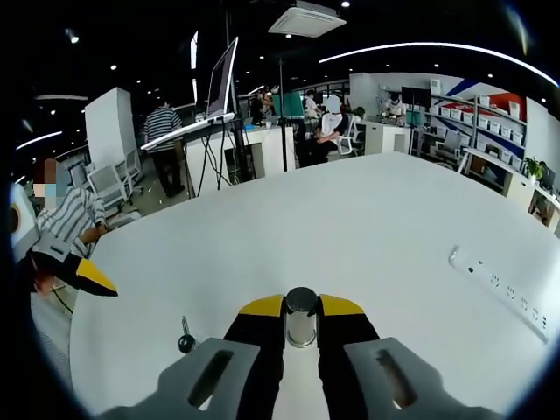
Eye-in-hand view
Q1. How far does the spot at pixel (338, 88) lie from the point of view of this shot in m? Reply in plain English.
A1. The distance between the lens and the spot at pixel (338, 88) is 4.72 m.

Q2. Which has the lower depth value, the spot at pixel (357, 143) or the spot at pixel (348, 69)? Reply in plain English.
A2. Comparing how far the spot at pixel (357, 143) and the spot at pixel (348, 69) are from the camera, the nearer is the spot at pixel (357, 143).

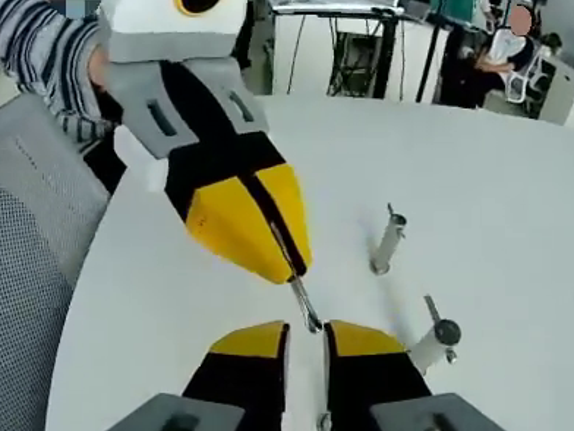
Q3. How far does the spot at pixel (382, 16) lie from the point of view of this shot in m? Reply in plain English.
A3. The distance between the lens and the spot at pixel (382, 16) is 0.49 m.

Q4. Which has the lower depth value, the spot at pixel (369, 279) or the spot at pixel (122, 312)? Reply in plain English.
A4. Comparing how far the spot at pixel (369, 279) and the spot at pixel (122, 312) are from the camera, the nearer is the spot at pixel (122, 312).

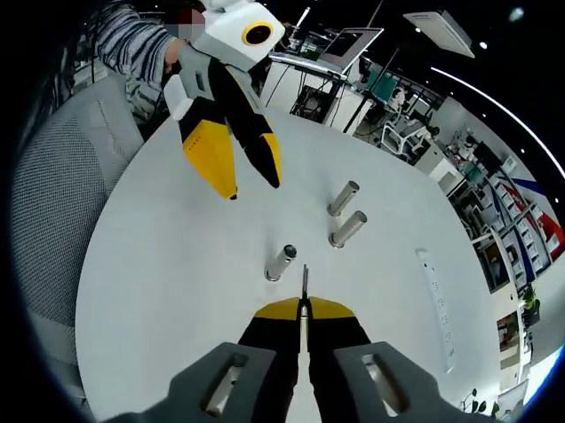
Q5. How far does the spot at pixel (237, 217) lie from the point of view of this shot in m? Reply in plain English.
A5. The distance between the lens and the spot at pixel (237, 217) is 0.24 m.

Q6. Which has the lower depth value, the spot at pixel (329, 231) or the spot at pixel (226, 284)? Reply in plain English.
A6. Comparing how far the spot at pixel (329, 231) and the spot at pixel (226, 284) are from the camera, the nearer is the spot at pixel (226, 284).

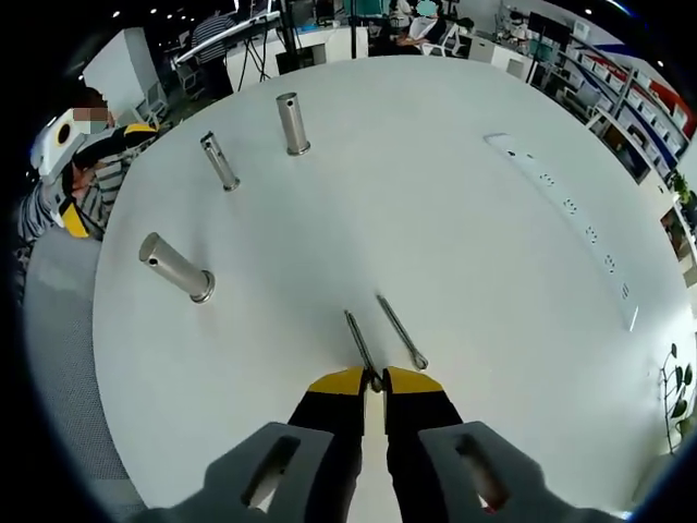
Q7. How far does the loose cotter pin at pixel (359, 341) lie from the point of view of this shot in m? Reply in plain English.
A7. The distance between the lens and the loose cotter pin at pixel (359, 341) is 0.13 m.

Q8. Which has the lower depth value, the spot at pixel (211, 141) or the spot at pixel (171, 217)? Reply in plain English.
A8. Comparing how far the spot at pixel (211, 141) and the spot at pixel (171, 217) are from the camera, the nearer is the spot at pixel (211, 141).

